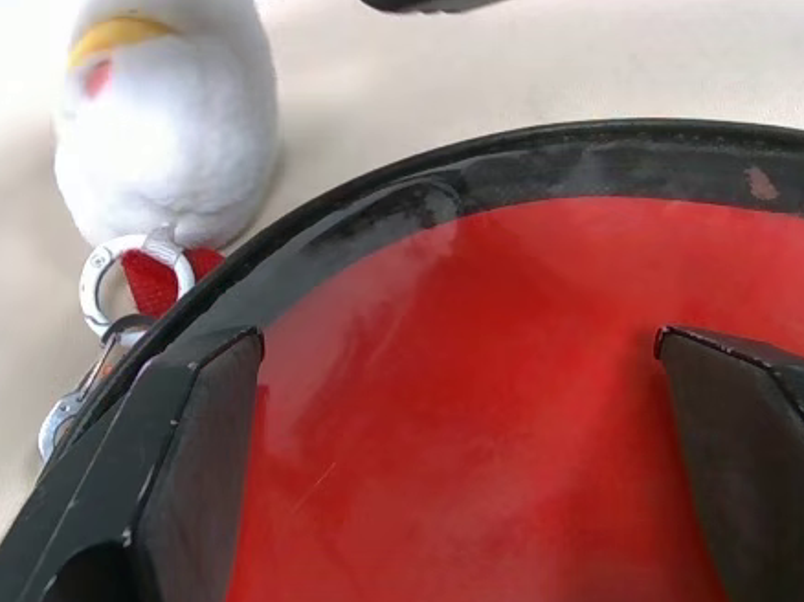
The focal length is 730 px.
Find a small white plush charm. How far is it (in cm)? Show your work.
Pixel: (167, 94)
Endpoints: (61, 93), (276, 93)
Size in the image = 276 - 61 = 215 px
Real size: about 4.1 cm
Distance = focal length * real size / size in the image = 730 * 4.1 / 215 = 13.9 cm
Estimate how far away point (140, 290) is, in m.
0.14
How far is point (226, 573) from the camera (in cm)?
8.1
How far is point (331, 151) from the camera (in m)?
0.17
